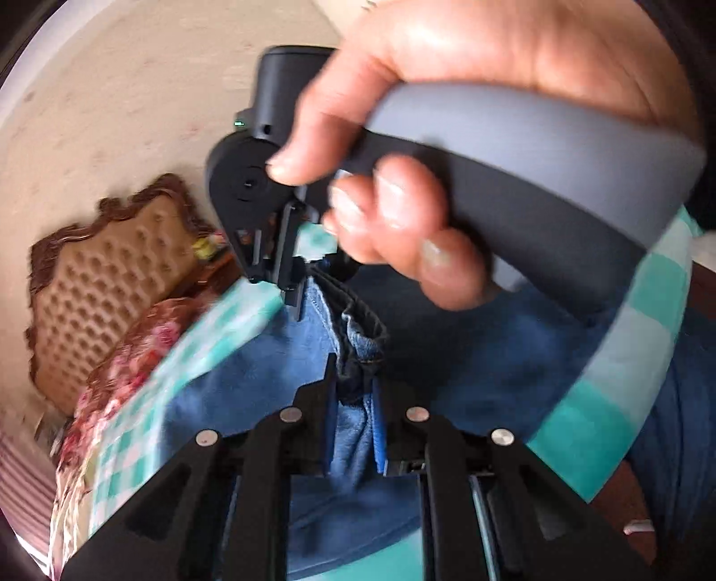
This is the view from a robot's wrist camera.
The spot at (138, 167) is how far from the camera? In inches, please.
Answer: 42.3 in
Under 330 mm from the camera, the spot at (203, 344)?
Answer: No
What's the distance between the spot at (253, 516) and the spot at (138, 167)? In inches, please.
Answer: 69.7 in
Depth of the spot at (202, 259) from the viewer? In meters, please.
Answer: 1.262 m
